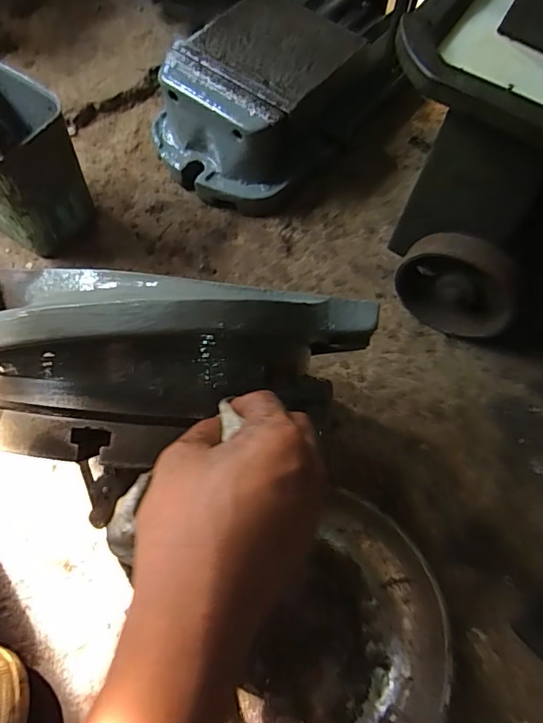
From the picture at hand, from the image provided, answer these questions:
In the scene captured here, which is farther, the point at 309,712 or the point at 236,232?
the point at 236,232

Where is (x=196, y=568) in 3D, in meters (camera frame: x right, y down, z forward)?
(-0.027, 0.076, 0.178)

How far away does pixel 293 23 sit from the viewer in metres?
0.605

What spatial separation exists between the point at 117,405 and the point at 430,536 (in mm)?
360

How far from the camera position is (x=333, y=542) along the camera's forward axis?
477 millimetres

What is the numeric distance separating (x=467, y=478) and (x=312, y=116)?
17.30 inches

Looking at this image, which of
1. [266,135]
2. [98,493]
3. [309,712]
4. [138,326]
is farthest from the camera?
[266,135]

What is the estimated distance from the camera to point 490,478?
1.692ft

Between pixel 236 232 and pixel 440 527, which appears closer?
pixel 440 527

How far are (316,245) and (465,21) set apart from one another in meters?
0.285

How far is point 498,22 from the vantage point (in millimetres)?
396

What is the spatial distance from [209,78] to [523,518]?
607 millimetres

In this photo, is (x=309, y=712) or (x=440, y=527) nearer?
(x=309, y=712)

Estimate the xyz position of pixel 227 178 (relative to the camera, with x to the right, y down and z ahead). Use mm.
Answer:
(-57, -236, 622)

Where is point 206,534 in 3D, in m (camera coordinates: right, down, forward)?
(-0.024, 0.065, 0.184)

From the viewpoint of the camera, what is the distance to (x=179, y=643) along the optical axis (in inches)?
6.58

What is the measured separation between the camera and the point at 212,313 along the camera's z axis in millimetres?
260

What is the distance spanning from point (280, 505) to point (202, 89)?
54.3 cm

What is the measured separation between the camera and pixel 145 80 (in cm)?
72.4

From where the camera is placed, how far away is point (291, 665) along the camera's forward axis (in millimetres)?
432

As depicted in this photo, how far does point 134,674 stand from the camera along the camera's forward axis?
0.162 m

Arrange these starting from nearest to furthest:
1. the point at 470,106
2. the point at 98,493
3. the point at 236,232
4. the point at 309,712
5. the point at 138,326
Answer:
the point at 138,326
the point at 470,106
the point at 309,712
the point at 98,493
the point at 236,232

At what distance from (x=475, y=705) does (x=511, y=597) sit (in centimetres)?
10.0
